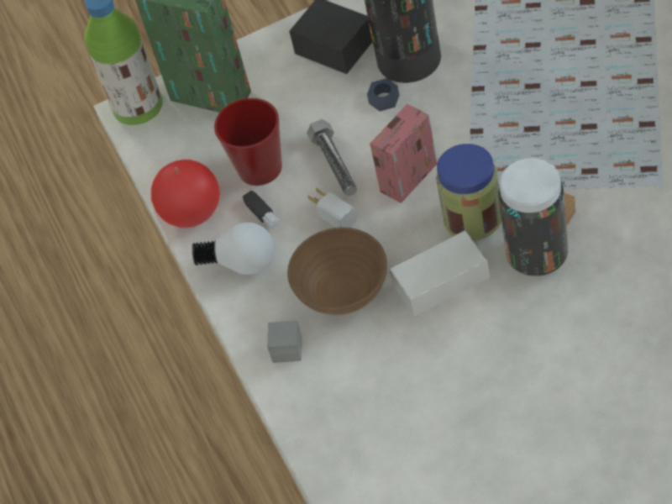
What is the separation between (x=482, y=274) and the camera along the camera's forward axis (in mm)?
1813

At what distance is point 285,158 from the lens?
1.965 meters

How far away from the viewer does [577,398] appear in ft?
5.652

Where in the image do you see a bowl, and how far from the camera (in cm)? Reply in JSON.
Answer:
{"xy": [338, 270], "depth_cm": 185.5}

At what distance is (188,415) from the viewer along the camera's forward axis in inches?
105.24

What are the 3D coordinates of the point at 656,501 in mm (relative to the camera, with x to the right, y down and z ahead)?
(304, 237, 1643)

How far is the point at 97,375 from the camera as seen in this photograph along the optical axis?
274.4 centimetres

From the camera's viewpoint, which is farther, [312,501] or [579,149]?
[579,149]

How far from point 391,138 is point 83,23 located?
4.919 ft

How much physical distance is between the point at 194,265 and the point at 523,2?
513 mm

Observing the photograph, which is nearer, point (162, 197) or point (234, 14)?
point (162, 197)

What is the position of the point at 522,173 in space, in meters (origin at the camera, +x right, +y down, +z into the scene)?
(0.187, -0.079, 1.740)

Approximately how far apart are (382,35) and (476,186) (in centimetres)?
26.0

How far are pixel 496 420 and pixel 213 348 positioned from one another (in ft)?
3.535

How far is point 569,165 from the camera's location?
6.222 ft

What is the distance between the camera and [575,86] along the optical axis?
1961mm

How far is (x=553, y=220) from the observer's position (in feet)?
5.718

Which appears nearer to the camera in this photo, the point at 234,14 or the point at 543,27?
the point at 543,27

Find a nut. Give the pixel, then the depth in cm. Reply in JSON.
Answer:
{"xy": [380, 89], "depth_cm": 199.4}
